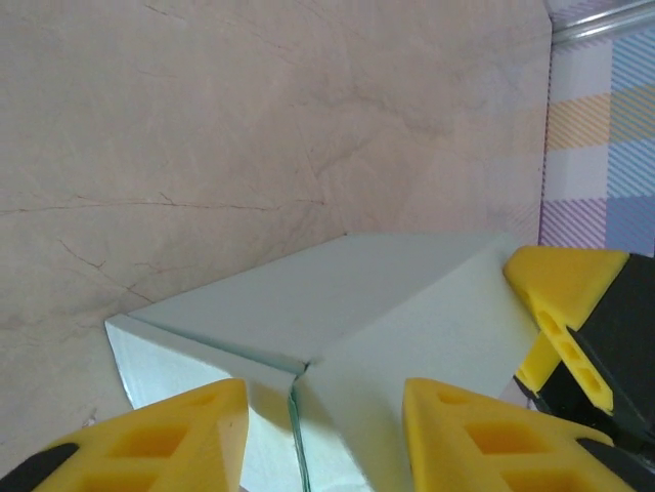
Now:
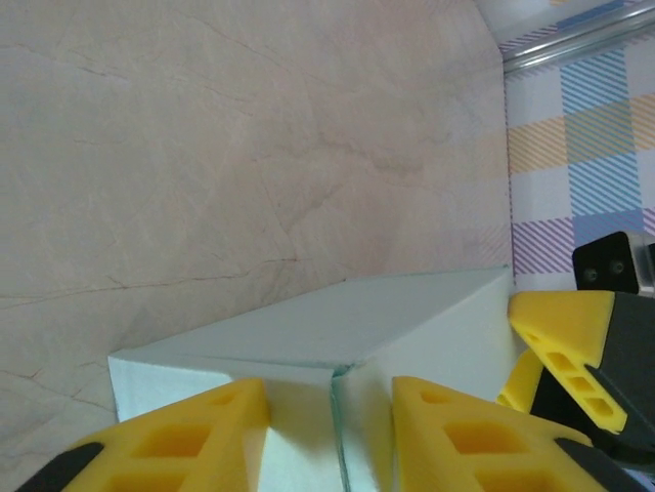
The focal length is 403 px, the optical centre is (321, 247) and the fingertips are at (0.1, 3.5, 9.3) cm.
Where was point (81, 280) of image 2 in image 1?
[139, 192]
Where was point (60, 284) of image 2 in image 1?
[123, 194]
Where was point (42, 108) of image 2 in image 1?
[114, 39]
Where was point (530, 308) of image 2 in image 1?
[528, 261]
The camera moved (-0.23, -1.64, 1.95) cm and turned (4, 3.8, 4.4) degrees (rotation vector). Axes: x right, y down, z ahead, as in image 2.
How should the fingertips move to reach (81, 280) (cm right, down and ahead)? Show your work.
Match in image 1: (139, 192)
Lens distortion: small
Corrected for the turn = (139, 192) rotated by (-4, -3.8, -4.4) degrees = (104, 235)
Shift in y = 235 − 280 = -45 px
Pixels from centre = 235 − 247 = -12 px
Depth = (focal length × move down − pixels from centre × move ahead) ÷ shift = (403 × (-1.64) − (-12) × 1.95) ÷ (-45) = (-660.92 − (-23.4)) ÷ (-45) = -637.52 ÷ (-45) = 14.2 cm
Right of the camera = (x − centre x) × depth ÷ focal length = (81 − 321) × 14.2 ÷ 403 = -8.5 cm
Down from the camera = (y − centre y) × depth ÷ focal length = (280 − 247) × 14.2 ÷ 403 = 1.2 cm
From the fingertips = (right, down, depth) − fingertips = (-8.5, 1.2, 14.2) − (0.1, 3.5, 9.3) = (-8.6, -2.3, 4.9) cm
Between the fingers? no
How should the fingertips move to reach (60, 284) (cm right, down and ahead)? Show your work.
Match in image 1: (123, 194)
Lens distortion: small
Corrected for the turn = (123, 194) rotated by (-4, -3.8, -4.4) degrees = (87, 238)
Shift in y = 238 − 284 = -46 px
Pixels from centre = 238 − 247 = -9 px
Depth = (focal length × move down − pixels from centre × move ahead) ÷ shift = (403 × (-1.64) − (-9) × 1.95) ÷ (-46) = (-660.92 − (-17.55)) ÷ (-46) = -643.37 ÷ (-46) = 14.0 cm
Right of the camera = (x − centre x) × depth ÷ focal length = (60 − 321) × 14.0 ÷ 403 = -9.1 cm
Down from the camera = (y − centre y) × depth ÷ focal length = (284 − 247) × 14.0 ÷ 403 = 1.3 cm
From the fingertips = (right, down, depth) − fingertips = (-9.1, 1.3, 14.0) − (0.1, 3.5, 9.3) = (-9.2, -2.2, 4.7) cm
Between the fingers? no
